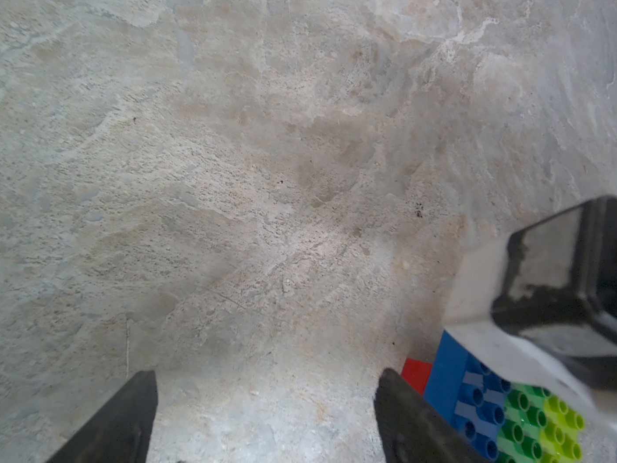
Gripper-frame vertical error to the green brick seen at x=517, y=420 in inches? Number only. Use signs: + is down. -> 2.0
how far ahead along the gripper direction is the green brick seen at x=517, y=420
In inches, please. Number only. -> 0.7
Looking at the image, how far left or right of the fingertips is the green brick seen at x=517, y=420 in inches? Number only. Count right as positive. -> 4.5
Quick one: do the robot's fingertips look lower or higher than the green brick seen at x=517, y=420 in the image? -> higher
